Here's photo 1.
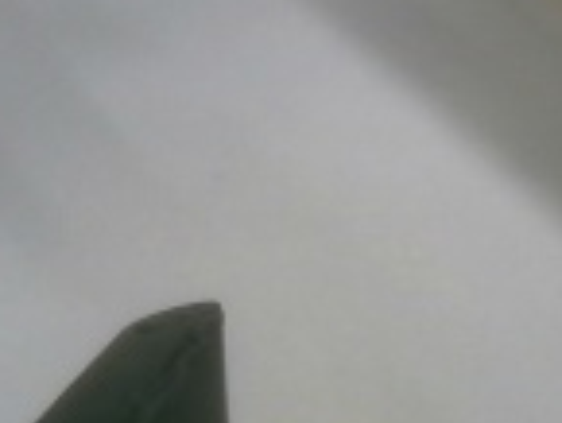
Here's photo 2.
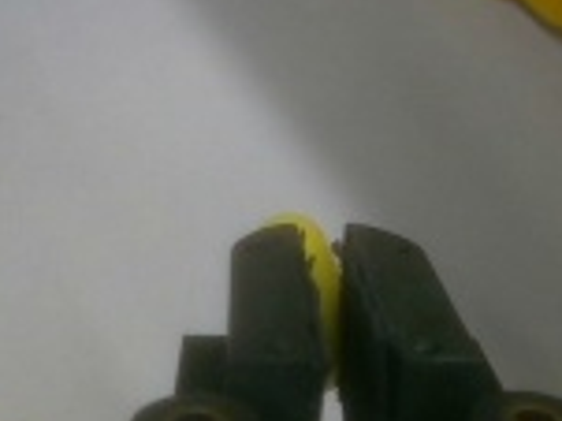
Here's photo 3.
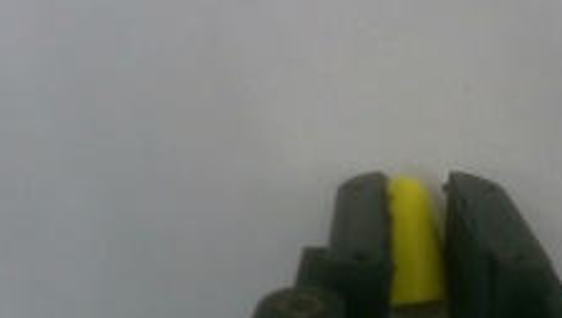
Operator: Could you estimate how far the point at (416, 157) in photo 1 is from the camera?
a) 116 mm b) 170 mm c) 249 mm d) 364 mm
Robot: c
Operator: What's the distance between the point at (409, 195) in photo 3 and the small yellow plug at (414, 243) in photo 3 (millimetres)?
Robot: 9 mm
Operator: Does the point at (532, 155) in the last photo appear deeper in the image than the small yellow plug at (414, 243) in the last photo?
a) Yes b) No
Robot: a
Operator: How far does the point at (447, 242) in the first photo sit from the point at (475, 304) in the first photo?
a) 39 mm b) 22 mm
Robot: b
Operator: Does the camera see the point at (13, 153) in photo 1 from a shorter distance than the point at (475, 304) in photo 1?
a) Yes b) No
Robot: b
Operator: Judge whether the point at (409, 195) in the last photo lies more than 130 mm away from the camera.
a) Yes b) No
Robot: b
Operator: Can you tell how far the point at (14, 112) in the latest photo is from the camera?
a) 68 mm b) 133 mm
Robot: b
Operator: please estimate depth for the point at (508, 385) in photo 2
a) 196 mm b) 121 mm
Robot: a
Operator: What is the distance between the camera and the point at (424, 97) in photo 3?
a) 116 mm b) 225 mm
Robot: a
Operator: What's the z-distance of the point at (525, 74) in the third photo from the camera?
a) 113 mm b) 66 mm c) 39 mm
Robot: a
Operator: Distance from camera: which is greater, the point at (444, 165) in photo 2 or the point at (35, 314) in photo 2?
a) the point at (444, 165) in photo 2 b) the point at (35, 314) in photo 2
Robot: a
